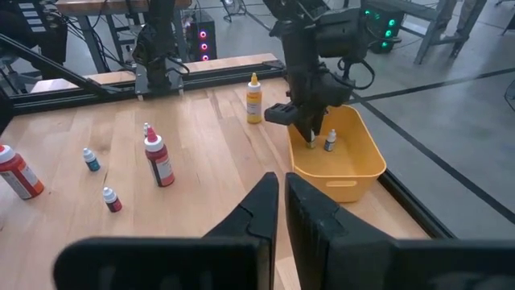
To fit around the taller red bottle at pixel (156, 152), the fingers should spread 31 millimetres.
